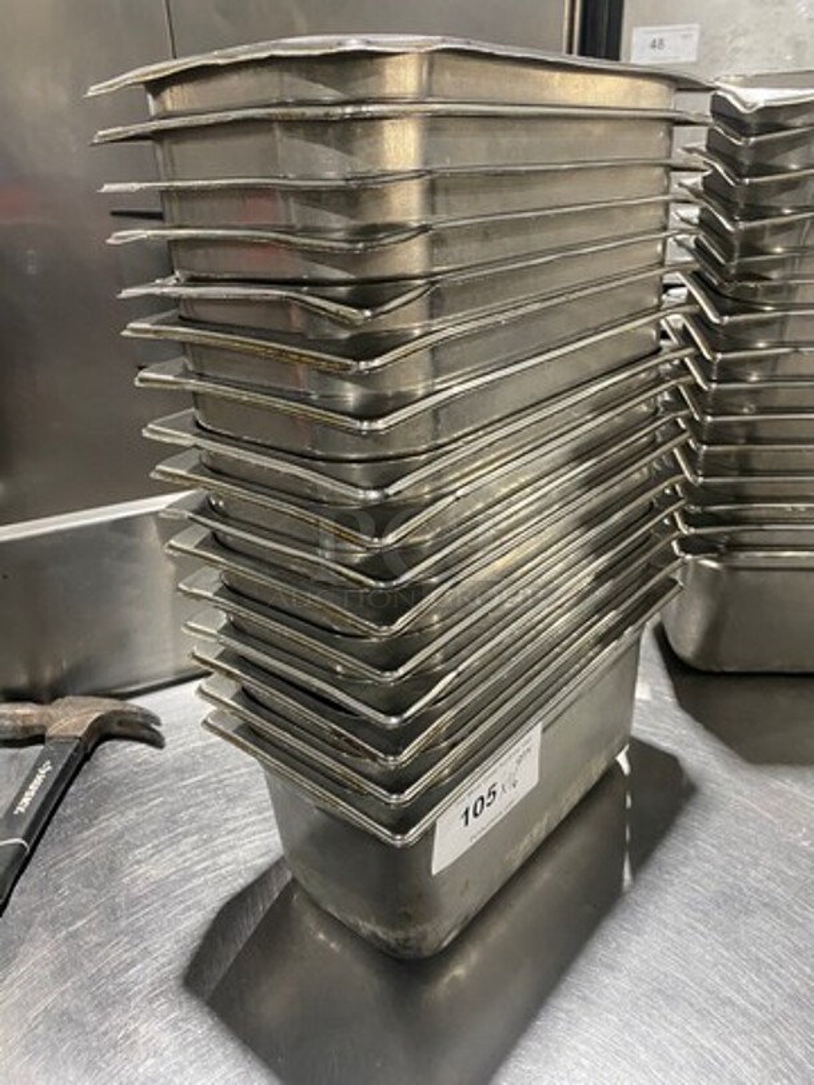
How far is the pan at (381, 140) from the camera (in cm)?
46.0
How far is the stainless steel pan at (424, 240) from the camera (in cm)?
47.8
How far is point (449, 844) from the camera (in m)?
0.518
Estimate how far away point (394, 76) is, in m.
0.388
